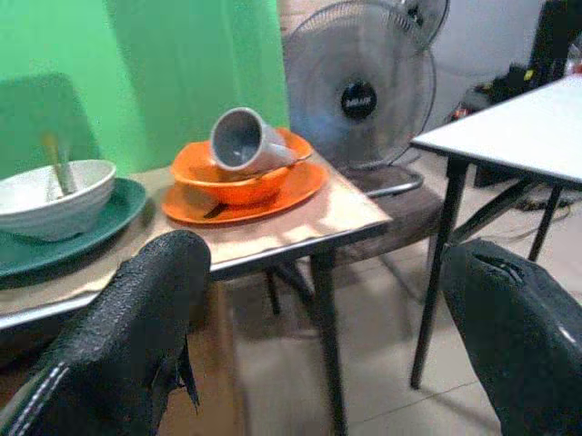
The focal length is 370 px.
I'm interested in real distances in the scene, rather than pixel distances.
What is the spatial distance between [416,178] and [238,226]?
72.7 centimetres

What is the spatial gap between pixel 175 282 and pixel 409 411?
0.91 m

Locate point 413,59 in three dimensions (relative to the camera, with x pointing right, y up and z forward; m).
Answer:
(0.292, 0.403, 0.910)

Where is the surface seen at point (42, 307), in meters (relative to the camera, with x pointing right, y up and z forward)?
(-0.231, -0.079, 0.333)

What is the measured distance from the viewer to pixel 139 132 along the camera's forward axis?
0.58m

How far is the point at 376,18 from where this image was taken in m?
0.88

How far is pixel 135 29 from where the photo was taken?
20.84 inches

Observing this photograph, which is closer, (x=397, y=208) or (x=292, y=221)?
(x=292, y=221)

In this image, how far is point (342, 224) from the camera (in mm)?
393

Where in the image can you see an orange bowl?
(232, 182)

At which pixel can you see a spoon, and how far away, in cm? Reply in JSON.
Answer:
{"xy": [59, 167], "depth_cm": 47.4}

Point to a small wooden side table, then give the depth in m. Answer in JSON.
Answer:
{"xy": [305, 217], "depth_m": 0.411}

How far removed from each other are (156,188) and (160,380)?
19.62 inches

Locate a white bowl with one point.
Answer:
(55, 194)

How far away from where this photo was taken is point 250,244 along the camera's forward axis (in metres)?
0.38

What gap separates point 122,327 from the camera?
0.06 m

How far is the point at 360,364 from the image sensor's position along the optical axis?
3.058 ft

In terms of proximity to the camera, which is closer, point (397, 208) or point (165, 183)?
point (165, 183)

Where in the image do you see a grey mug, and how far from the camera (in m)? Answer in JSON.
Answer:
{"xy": [244, 140], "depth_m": 0.493}

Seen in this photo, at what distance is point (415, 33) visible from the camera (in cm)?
89.7

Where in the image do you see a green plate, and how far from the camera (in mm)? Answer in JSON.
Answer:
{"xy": [114, 212], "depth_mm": 452}

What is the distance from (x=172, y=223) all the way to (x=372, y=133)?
0.67m
